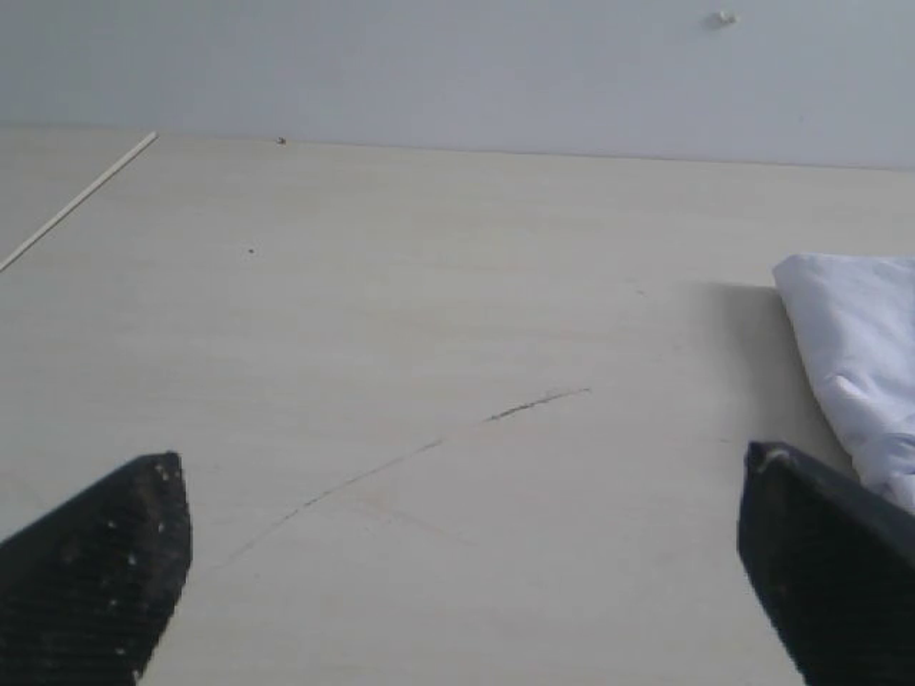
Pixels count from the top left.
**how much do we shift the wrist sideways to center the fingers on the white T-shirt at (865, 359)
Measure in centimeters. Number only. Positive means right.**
22

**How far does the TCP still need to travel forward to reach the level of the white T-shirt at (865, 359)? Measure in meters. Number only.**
0.24

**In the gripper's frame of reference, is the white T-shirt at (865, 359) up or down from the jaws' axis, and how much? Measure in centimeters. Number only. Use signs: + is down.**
8

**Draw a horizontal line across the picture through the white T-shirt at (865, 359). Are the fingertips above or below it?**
below

